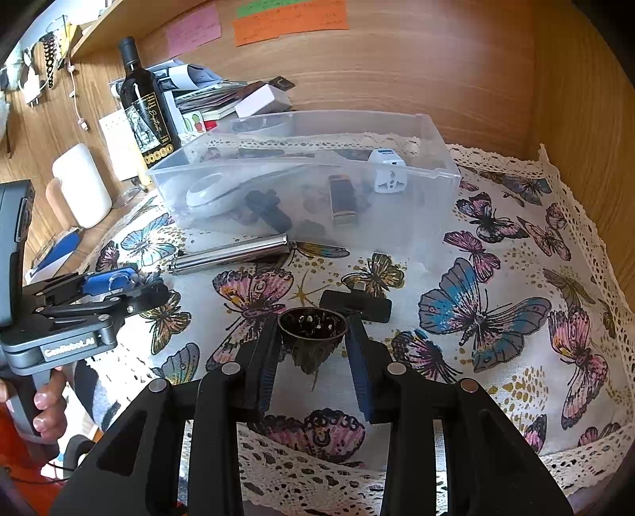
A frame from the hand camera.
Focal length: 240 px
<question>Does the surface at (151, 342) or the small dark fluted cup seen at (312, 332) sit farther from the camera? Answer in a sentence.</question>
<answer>It would be the surface at (151, 342).</answer>
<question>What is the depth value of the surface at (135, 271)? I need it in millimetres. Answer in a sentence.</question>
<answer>It's roughly 189 millimeters from the lens.</answer>
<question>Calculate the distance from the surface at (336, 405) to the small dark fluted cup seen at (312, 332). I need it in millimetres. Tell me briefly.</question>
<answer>41 millimeters</answer>
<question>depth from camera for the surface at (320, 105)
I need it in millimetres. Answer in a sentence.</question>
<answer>It's 361 millimeters away.</answer>
